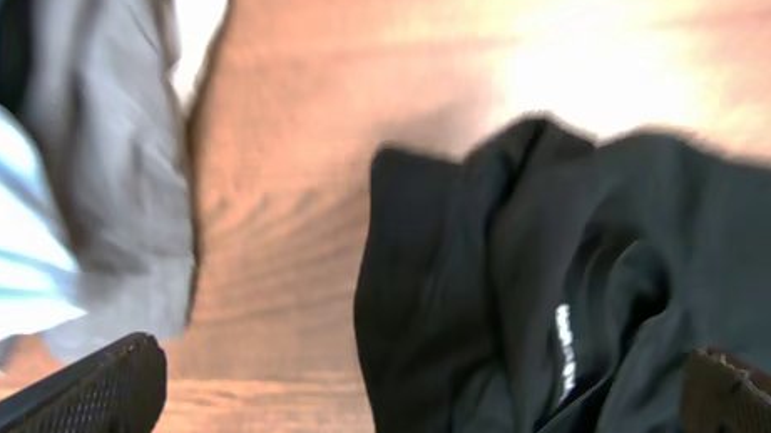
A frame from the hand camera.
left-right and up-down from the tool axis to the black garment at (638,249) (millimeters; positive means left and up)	-124, -107
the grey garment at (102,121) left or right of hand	left
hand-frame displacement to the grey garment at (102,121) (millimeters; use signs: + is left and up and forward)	170, -28, 197
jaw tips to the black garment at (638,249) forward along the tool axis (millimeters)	195
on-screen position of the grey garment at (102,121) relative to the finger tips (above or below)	above
